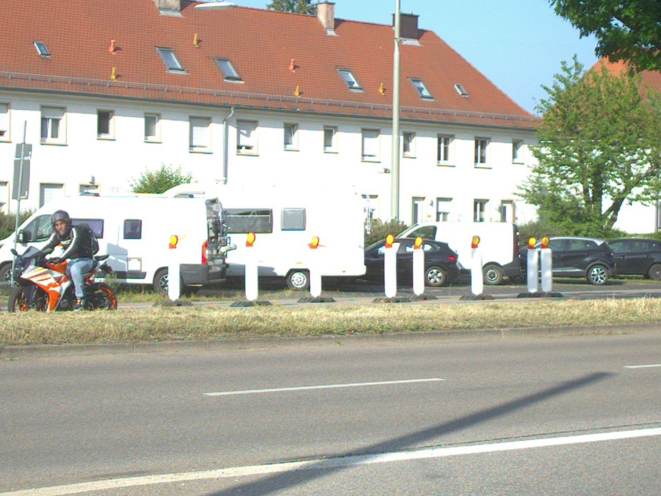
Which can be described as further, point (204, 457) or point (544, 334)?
point (544, 334)

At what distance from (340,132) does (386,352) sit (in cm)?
5788

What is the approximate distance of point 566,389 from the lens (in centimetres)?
1803

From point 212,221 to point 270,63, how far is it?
33847 millimetres

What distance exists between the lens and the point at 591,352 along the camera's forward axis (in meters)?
22.8

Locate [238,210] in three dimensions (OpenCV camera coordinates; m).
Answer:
(-2.34, -0.94, 47.35)

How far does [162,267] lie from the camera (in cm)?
4604

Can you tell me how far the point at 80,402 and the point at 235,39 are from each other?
64.2 m

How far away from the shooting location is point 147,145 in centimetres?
7219

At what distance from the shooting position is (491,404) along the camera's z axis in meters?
16.2

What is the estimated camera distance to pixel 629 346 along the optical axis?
24.0 m

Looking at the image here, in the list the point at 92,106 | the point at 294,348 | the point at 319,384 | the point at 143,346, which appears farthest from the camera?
the point at 92,106

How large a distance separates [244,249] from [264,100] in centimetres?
3025

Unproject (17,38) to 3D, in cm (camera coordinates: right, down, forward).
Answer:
(-1179, -781, 6984)

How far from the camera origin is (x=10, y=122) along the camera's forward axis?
223ft

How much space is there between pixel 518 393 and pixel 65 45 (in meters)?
56.1

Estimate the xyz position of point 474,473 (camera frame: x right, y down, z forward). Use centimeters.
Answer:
(91, 142, 1177)

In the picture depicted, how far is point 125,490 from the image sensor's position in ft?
34.4

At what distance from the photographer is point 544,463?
12.5 meters

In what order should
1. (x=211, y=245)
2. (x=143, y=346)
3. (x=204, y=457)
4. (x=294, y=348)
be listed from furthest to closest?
(x=211, y=245)
(x=294, y=348)
(x=143, y=346)
(x=204, y=457)

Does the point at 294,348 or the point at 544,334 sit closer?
the point at 294,348

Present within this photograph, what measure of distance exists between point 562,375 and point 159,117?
5455 cm

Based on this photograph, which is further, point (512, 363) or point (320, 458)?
point (512, 363)
